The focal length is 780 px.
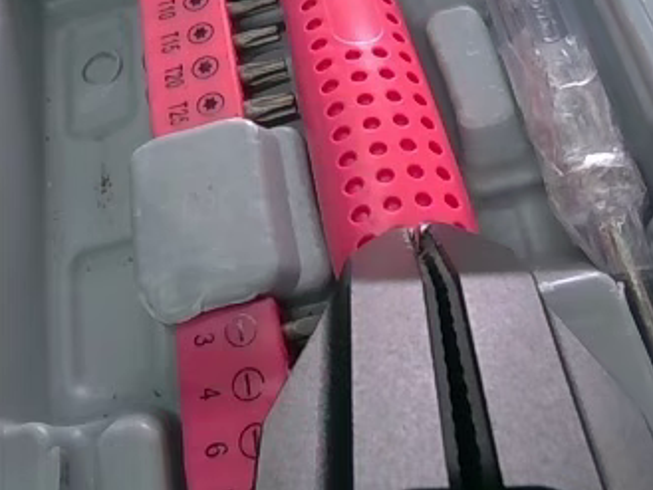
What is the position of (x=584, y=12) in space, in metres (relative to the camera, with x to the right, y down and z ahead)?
(0.043, -0.039, 0.128)

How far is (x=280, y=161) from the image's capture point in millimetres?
125

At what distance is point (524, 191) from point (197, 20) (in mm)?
65

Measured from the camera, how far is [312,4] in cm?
13.4

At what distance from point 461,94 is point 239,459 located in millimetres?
67

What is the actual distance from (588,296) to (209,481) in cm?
5.7

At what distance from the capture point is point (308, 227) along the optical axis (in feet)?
0.397

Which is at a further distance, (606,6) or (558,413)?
(606,6)

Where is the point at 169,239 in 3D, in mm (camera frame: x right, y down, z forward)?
(-24, -1, 120)

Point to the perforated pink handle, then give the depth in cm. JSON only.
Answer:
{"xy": [352, 100], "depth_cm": 12.4}

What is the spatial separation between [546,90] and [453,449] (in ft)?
0.253

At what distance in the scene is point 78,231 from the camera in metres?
0.140

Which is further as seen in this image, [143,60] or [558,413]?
[143,60]

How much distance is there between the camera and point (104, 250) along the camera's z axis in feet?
0.453

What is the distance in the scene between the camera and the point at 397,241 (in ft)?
0.299

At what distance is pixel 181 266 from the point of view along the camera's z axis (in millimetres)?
118

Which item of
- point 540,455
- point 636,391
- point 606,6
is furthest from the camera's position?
point 606,6

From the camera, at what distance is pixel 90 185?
0.142 metres
